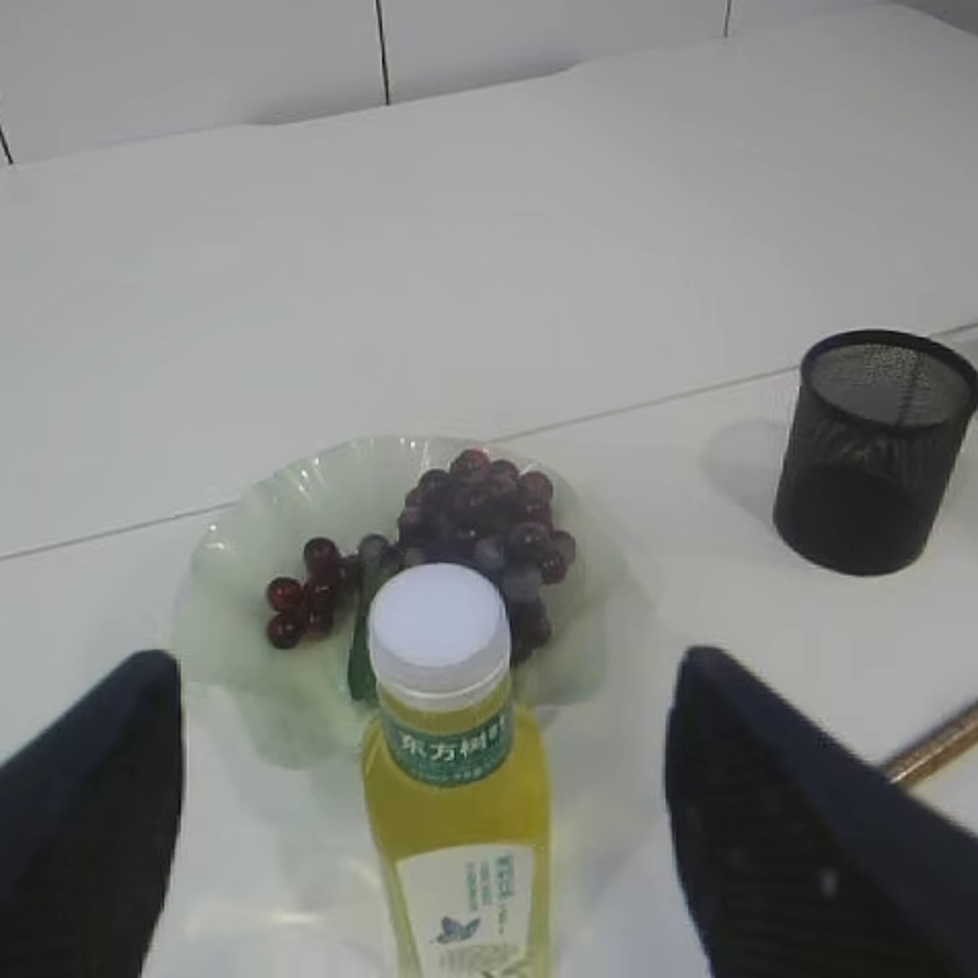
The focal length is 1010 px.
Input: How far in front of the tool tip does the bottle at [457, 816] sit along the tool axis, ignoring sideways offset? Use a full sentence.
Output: Counting only the direction the gripper points, the bottle at [457, 816] is ahead of the jaw tips by 0.15 m.
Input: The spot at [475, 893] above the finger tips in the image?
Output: No.
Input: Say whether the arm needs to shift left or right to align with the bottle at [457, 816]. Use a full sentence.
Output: To center on the bottle at [457, 816], the arm must translate right.
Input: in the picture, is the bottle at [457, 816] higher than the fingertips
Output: No.
